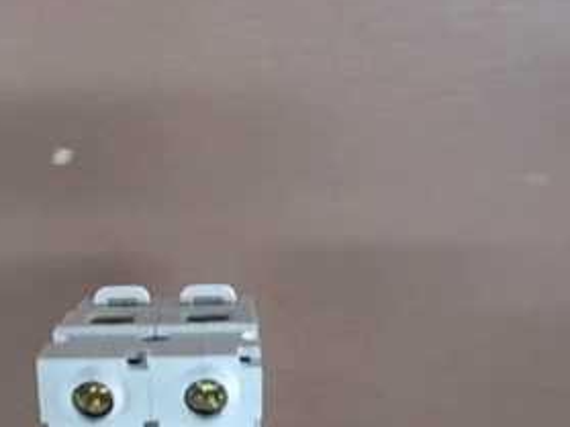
What distance separates the point at (485,43) from the camera? -> 8.5 inches
What's the front-to-back distance from the point at (133,403) to the point at (146,3), relative to the camera? -> 3.3 inches
For this image, is the camera closer to the point at (542,397) or not, when compared with the point at (131,329)? True or false? -> false
By how much does the camera's distance to the point at (544,240) exceed its distance to the point at (211,344)? -> 3.7 inches
Give me the direct distance from the point at (544,240) to the point at (131,329). -> 5.2 inches
